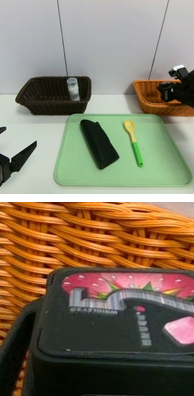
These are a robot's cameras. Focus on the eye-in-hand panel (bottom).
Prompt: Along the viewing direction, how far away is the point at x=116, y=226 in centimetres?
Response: 17.7

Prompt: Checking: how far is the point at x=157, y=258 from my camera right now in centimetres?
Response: 18.2

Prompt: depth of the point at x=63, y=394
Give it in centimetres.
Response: 7.5

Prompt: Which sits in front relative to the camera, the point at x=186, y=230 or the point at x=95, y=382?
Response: point at x=95, y=382

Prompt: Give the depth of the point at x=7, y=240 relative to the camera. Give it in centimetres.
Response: 18.8

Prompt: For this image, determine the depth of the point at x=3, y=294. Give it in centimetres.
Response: 20.5

